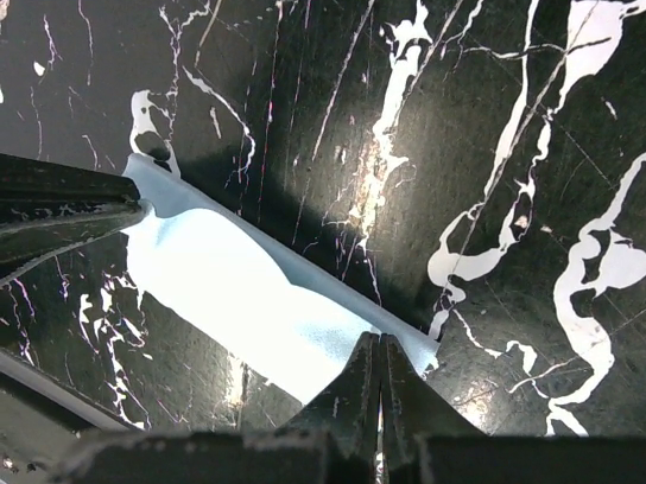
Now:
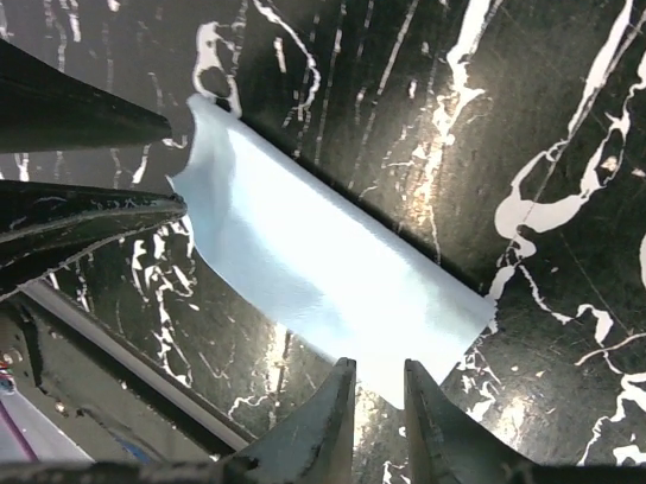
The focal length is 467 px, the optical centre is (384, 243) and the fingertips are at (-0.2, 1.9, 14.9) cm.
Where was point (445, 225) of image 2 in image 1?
[384, 276]
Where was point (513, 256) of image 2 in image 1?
[447, 302]
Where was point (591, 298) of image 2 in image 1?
[517, 335]
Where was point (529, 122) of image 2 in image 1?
[449, 186]
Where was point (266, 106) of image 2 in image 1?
[205, 168]
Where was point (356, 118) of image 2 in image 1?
[294, 181]
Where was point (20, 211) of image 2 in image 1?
out of view
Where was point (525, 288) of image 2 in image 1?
[460, 329]
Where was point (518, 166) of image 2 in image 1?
[444, 224]
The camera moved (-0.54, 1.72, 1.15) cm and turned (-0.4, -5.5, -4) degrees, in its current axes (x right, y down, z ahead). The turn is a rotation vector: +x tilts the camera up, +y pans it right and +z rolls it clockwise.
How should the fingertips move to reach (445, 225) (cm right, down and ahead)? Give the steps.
In image 1: (384, 276)
Lens distortion: small
Without the rotation = (384, 276) rotated by (0.4, 5.5, 4) degrees = (427, 274)
Parallax in y = 274 − 225 = 49 px
Pixels from centre = 274 − 243 = 31 px
Depth = (focal length × move down − pixels from centre × move ahead) / parallax = (467 × 1.72 − 31 × 1.15) / 49 = (803.24 − 35.65) / 49 = 767.59 / 49 = 15.7 cm
Right of the camera = (x − centre x) × depth / focal length = (445 − 384) × 15.7 / 467 = 2.1 cm
Down from the camera = (y − centre y) × depth / focal length = (225 − 243) × 15.7 / 467 = -0.6 cm
From the fingertips = (right, down, depth) − fingertips = (2.1, -0.6, 15.7) − (-0.2, 1.9, 14.9) = (2.3, -2.5, 0.8) cm
Between the fingers? no
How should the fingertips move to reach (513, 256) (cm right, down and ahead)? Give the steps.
In image 1: (447, 302)
Lens distortion: small
Without the rotation = (447, 302) rotated by (0.4, 5.5, 4) degrees = (489, 306)
Parallax in y = 306 − 256 = 50 px
Pixels from centre = 306 − 243 = 63 px
Depth = (focal length × move down − pixels from centre × move ahead) / parallax = (467 × 1.72 − 63 × 1.15) / 50 = (803.24 − 72.45) / 50 = 730.79 / 50 = 14.6 cm
Right of the camera = (x − centre x) × depth / focal length = (513 − 384) × 14.6 / 467 = 4.0 cm
Down from the camera = (y − centre y) × depth / focal length = (256 − 243) × 14.6 / 467 = 0.4 cm
From the fingertips = (right, down, depth) − fingertips = (4.0, 0.4, 14.6) − (-0.2, 1.9, 14.9) = (4.2, -1.5, -0.3) cm
Between the fingers? maybe
